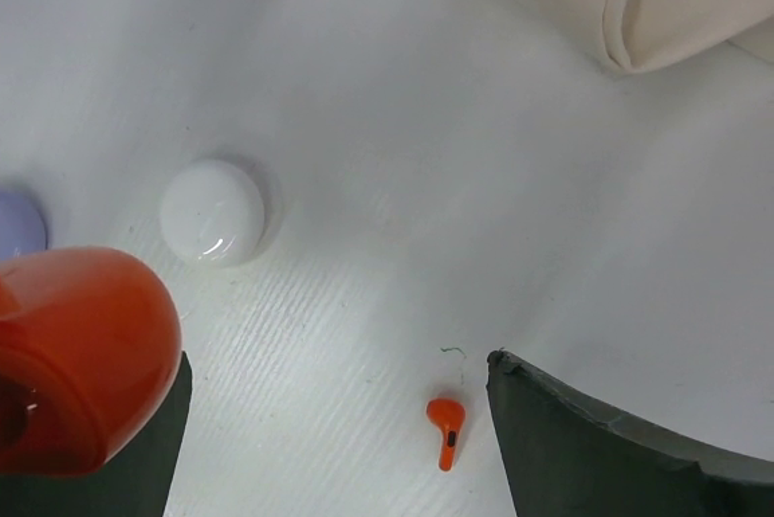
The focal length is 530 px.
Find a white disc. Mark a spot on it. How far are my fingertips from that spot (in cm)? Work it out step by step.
Where the fingertips would meet: at (338, 361), depth ≈ 14.9 cm
White disc: at (212, 210), depth ≈ 22.8 cm
Ahead = object depth − fingertip depth = 22.8 − 14.9 = 7.9 cm
Right of the fingertips ≈ -5.6 cm
Down from the fingertips ≈ -5.7 cm
Distance = √(ahead² + right² + down²) = √(7.9² + (-5.6)² + (-5.7)²) = 11.2 cm
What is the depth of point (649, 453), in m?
0.077
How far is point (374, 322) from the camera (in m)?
0.234
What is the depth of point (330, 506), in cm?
24.7
